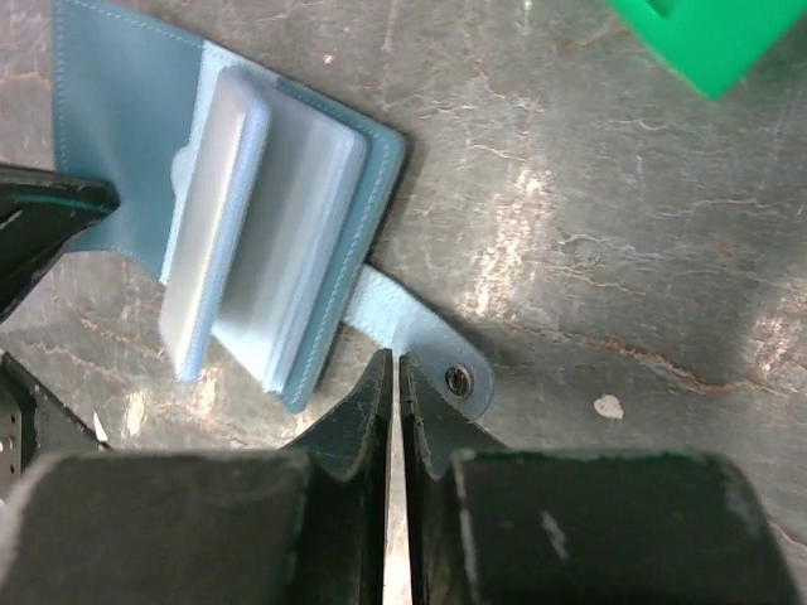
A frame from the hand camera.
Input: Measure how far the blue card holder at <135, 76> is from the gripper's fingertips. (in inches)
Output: 6.2
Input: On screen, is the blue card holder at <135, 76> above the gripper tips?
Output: yes
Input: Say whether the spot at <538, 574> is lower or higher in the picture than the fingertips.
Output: lower
